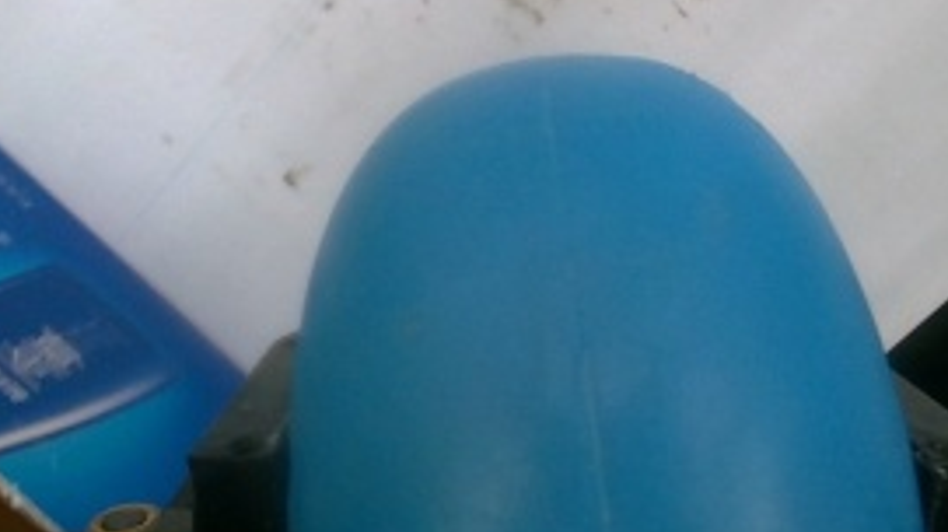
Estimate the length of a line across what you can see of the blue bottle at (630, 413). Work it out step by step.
True span: about 6.3 cm
Edge pixels: (295, 413), (897, 413)
Span in pixels = 897 - 295 = 602 px
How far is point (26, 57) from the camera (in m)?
0.333
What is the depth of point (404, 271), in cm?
8.0
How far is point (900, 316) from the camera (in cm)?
35.7
